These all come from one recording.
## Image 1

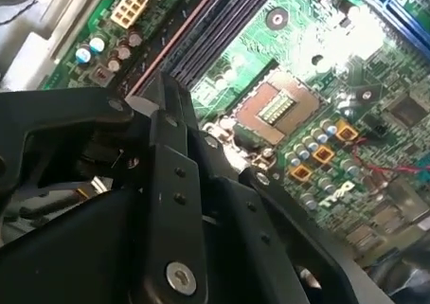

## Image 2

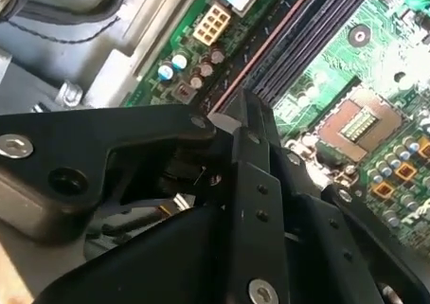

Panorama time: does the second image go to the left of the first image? yes
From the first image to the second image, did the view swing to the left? yes
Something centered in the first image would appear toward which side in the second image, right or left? right
